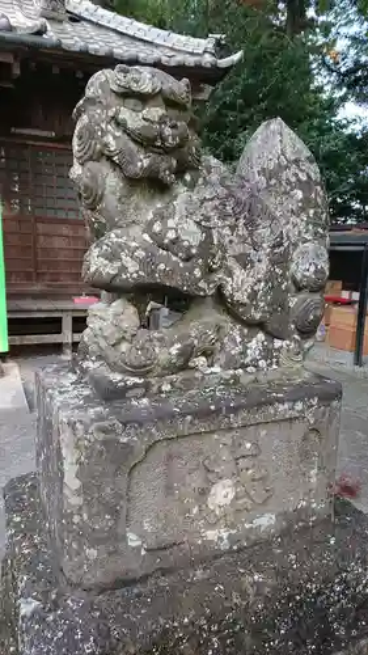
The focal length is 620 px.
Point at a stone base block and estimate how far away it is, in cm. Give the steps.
Location: (178, 472)
Endpoints: (42, 495), (335, 443)
Size in pixels = sqrt((335 - 42)**2 + (495 - 443)**2) = 298 px
Physical size ~ 71.2 cm
Distance = focal length * physical size / size in pixels = 620 * 71.2 / 298 = 148.1 cm
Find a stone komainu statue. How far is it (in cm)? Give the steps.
Location: (194, 236)
Endpoints: (113, 71), (259, 370)
Size in pixels = sqrt((259 - 113)**2 + (370 - 71)**2) = 333 px
Physical size ~ 80.9 cm
Distance = focal length * physical size / size in pixels = 620 * 80.9 / 333 = 150.6 cm
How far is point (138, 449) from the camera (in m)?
1.411
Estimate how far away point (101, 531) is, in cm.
140.4
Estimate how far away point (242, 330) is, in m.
1.611
